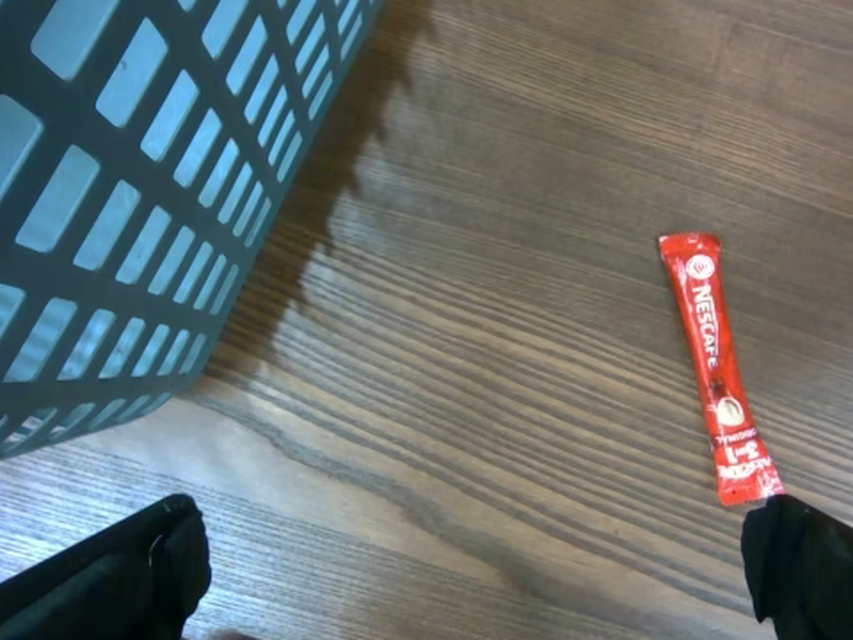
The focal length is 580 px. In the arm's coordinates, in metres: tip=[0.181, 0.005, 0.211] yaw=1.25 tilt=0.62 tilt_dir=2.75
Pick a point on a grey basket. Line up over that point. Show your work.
Grey basket: at (118, 114)
Where the gripper would land: (462, 447)
Error right in the image ≈ -0.094 m
Error up in the image ≈ 0.094 m
Image right, in the arm's axes = (cos(yaw), sin(yaw)) = (cos(1.25), sin(1.25)) = (0.315, 0.949)
Image up, in the arm's axes = (-sin(yaw), cos(yaw)) = (-0.949, 0.315)
Move = error right × image right + error up × image up = -0.094 × (0.315, 0.949) + 0.094 × (-0.949, 0.315) = (-0.119, -0.060) m
Goal = tip + move = (0.181, 0.005) + (-0.119, -0.060) = (0.062, -0.055) m
Length of the move = √((-0.119)² + (-0.060)²) = 0.133 m
Lined up to begin with (within 0.02 m)? 0.133 ≥ 0.02, so no
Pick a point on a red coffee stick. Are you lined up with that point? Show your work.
Red coffee stick: at (750, 480)
Where the gripper would land: (462, 447)
Error right in the image ≈ 0.158 m
Error up in the image ≈ -0.017 m
Image right, in the arm's axes = (cos(yaw), sin(yaw)) = (cos(1.25), sin(1.25)) = (0.315, 0.949)
Image up, in the arm's axes = (-sin(yaw), cos(yaw)) = (-0.949, 0.315)
Move = error right × image right + error up × image up = 0.158 × (0.315, 0.949) + (-0.017) × (-0.949, 0.315) = (0.066, 0.145) m
Goal = tip + move = (0.181, 0.005) + (0.066, 0.145) = (0.247, 0.150) m
Length of the move = √(0.066² + 0.145²) = 0.159 m
Lined up (within 0.02 m)? 0.159 ≥ 0.02, so no
